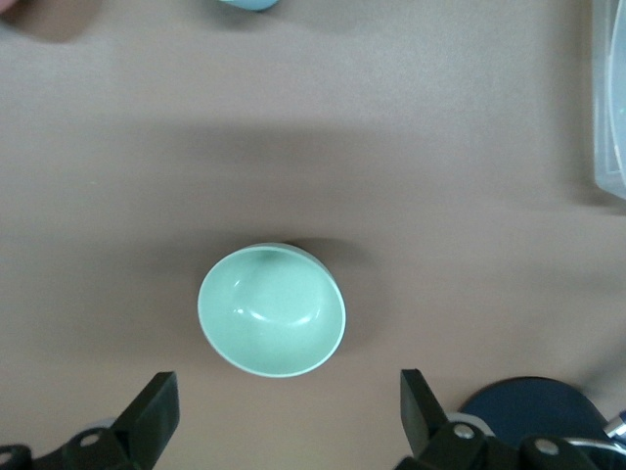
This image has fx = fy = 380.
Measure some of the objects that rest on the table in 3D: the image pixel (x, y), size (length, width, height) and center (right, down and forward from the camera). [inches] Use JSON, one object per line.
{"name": "light blue object", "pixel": [268, 309], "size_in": [4.8, 4.8, 2.0], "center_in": [-1.5, 2.7, 14.3]}

